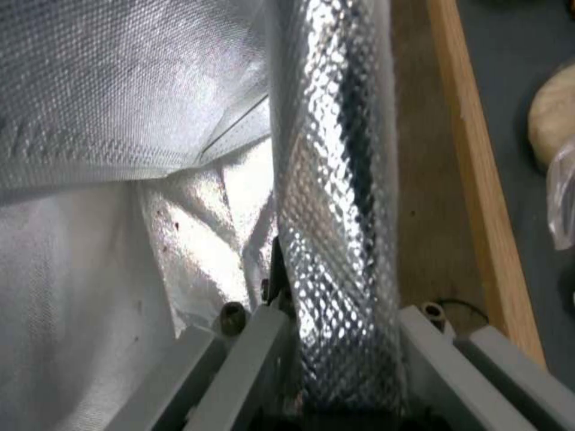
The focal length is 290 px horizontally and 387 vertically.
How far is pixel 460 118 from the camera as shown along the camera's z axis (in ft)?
0.903

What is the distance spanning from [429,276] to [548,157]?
796mm

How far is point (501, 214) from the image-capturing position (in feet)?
0.800

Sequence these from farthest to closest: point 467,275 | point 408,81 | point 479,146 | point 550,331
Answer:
1. point 408,81
2. point 467,275
3. point 479,146
4. point 550,331

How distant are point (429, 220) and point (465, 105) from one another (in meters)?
0.799

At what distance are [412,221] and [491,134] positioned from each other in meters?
0.784

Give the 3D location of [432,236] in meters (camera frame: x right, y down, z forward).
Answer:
(0.491, 0.052, 0.987)

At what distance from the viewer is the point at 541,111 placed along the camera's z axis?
229 mm

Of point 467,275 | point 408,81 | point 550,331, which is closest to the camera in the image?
point 550,331

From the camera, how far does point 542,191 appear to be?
0.245 meters

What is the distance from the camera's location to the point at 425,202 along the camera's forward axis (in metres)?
1.018

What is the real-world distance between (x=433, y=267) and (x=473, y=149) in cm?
78.4

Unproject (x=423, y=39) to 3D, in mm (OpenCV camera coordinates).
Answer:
(553, -545, 1181)

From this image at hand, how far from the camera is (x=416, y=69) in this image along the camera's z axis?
1.149 meters

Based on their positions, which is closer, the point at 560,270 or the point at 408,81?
the point at 560,270

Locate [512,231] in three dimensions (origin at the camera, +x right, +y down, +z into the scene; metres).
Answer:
(0.186, 0.010, 0.239)

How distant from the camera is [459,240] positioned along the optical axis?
3.213 ft

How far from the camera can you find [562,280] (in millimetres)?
226

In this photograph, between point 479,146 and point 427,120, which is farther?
point 427,120

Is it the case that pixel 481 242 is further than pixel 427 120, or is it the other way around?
pixel 427 120

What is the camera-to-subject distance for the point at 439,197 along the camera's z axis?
1019 mm

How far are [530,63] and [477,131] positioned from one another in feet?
0.267

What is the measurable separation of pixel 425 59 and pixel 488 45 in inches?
39.38
